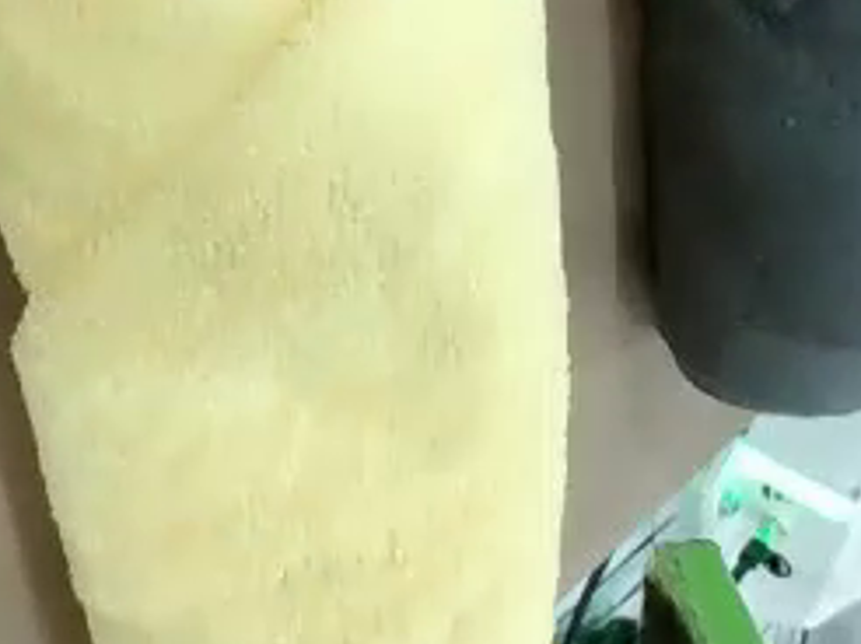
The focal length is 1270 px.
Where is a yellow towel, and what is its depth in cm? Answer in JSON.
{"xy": [257, 180], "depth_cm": 14.2}
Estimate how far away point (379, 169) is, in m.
0.15
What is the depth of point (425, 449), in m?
0.16
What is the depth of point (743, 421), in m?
0.39
